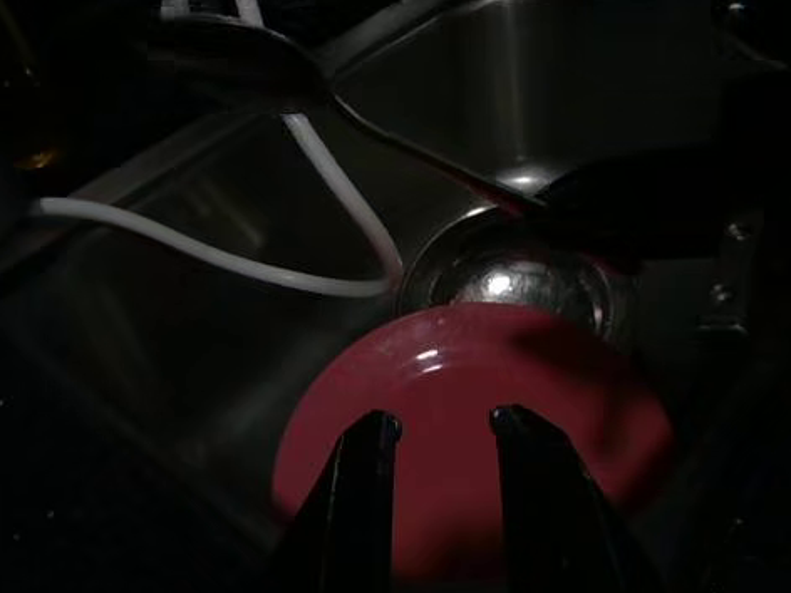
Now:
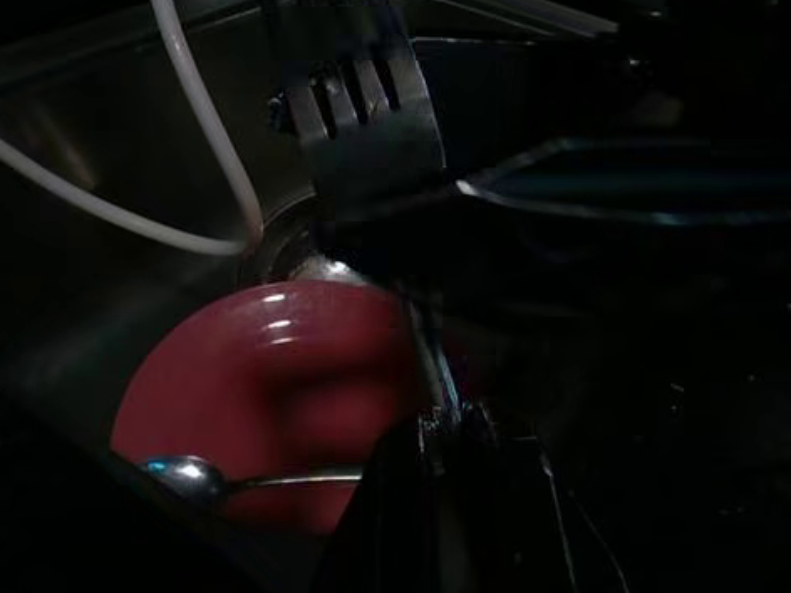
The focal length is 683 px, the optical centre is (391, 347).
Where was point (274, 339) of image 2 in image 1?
[423, 368]
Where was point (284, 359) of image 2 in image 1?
[437, 388]
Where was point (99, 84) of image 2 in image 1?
[240, 157]
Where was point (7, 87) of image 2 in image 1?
[162, 178]
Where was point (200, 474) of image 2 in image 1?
hidden
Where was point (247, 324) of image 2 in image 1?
[394, 357]
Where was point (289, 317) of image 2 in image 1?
[438, 345]
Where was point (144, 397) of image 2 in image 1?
[305, 442]
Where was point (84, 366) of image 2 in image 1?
[264, 417]
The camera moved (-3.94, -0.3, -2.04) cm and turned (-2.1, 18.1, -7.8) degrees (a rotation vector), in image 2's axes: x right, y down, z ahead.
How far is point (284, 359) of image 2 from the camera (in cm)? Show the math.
Match in image 1: (437, 388)
Lens distortion: small
With the camera's turn undone = (437, 388) rotated by (2.1, -18.1, 7.8) degrees = (214, 355)
Disparity in x = 214 − 284 = -70 px
Pixels from centre = 214 − 391 = -177 px
Depth = (focal length × move right − pixels from centre × move ahead) / disparity = (683 × (-3.94) − (-177) × (-2.04)) / (-70) = (-2691.02 − 361.08) / (-70) = -3052.1 / (-70) = 43.6 cm
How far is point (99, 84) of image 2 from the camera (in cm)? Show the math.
Match in image 1: (240, 157)
Lens distortion: small
With the camera's turn undone = (240, 157) rotated by (2.1, -18.1, 7.8) degrees = (20, 66)
Disparity in x = 20 − 99 = -79 px
Pixels from centre = 20 − 391 = -371 px
Depth = (focal length × move right − pixels from centre × move ahead) / disparity = (683 × (-3.94) − (-371) × (-2.04)) / (-79) = (-2691.02 − 756.84) / (-79) = -3447.86 / (-79) = 43.6 cm
